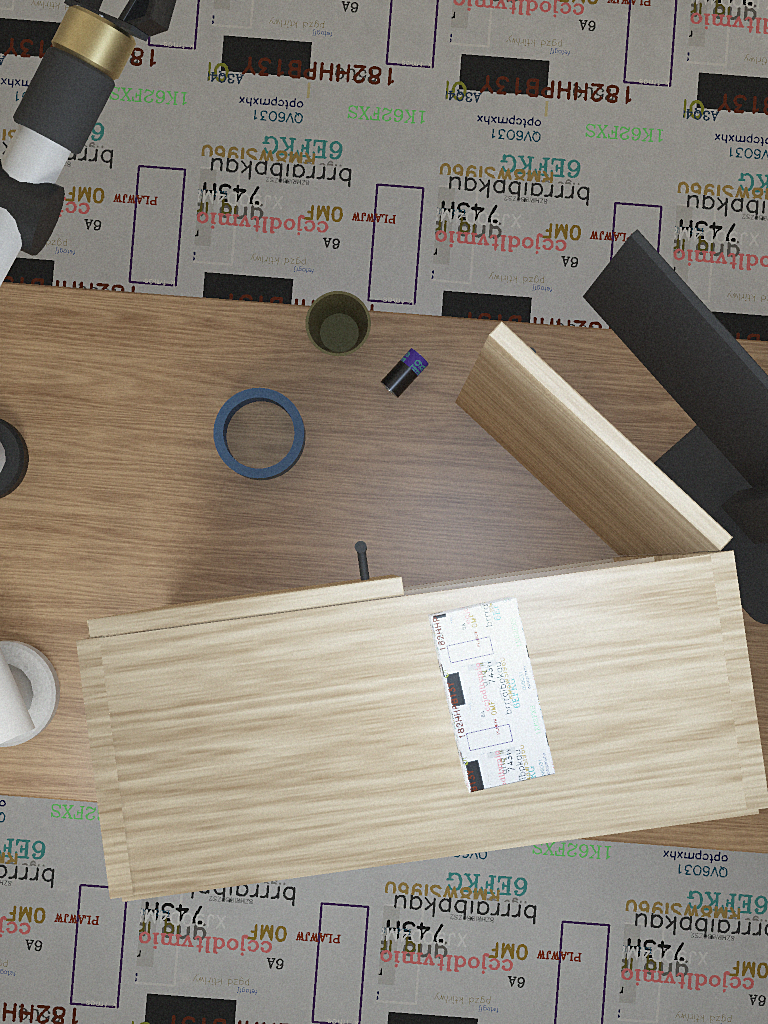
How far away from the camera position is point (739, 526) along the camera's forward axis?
202.7 centimetres

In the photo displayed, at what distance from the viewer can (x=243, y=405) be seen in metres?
2.034

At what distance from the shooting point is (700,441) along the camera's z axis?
6.674 feet

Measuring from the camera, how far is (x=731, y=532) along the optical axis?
2.031m

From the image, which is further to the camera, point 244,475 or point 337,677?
point 244,475

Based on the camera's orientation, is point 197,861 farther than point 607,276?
No

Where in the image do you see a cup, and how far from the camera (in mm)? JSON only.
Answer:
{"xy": [338, 323], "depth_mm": 2041}

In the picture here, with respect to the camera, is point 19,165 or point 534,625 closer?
point 534,625

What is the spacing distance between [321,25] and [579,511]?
4.032 feet

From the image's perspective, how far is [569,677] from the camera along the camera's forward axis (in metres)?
1.440

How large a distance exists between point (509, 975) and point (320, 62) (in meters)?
1.434

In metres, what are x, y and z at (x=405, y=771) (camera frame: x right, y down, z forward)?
(0.016, 0.199, 1.437)

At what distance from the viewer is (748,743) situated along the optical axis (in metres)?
1.439

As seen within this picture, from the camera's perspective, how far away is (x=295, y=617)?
1.440m

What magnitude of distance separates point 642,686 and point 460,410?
0.661 m

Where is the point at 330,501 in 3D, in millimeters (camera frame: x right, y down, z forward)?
(-58, -11, 2039)

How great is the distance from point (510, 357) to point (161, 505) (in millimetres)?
679

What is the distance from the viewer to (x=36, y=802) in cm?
286.3
